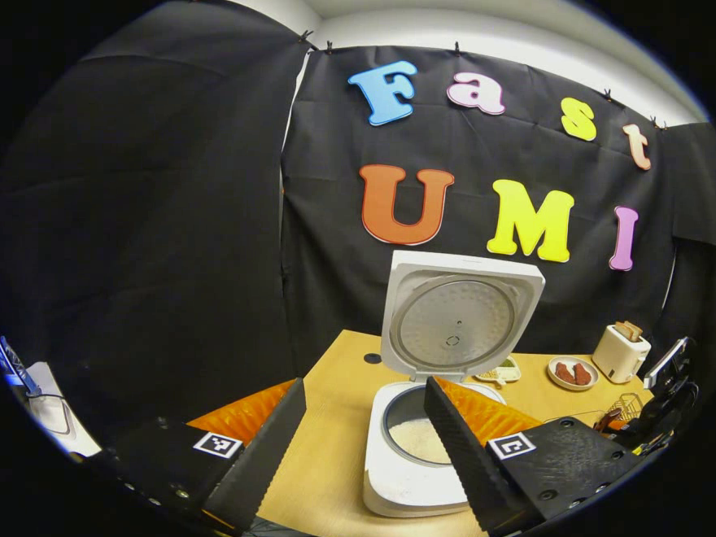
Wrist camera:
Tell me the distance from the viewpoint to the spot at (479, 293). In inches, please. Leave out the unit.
13.0

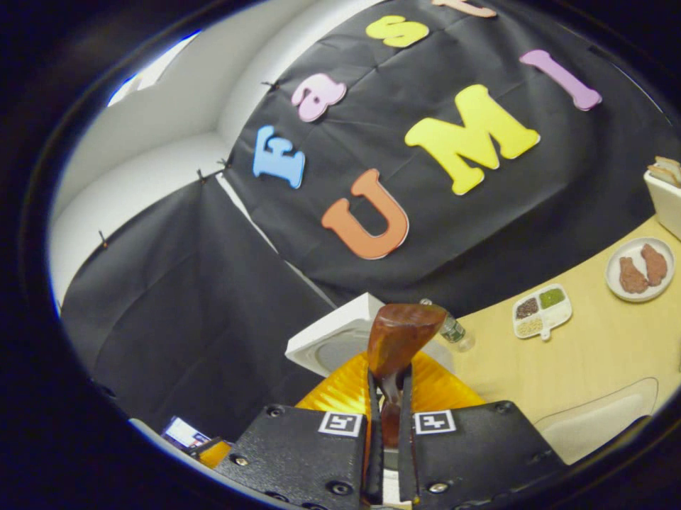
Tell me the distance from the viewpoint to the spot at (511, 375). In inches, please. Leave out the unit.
13.1

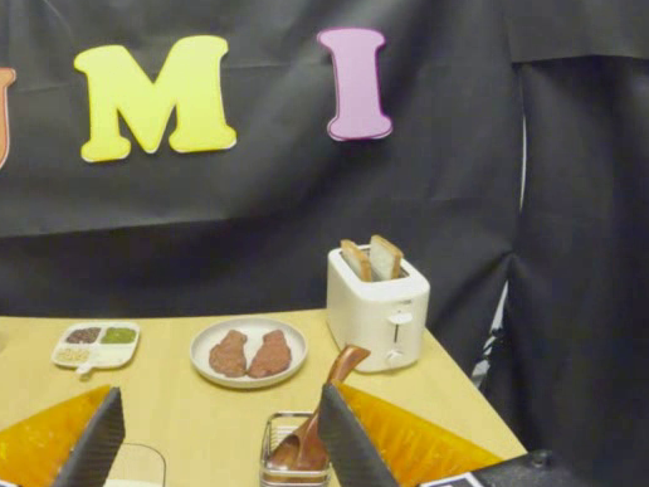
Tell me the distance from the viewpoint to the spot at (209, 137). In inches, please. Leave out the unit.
32.8

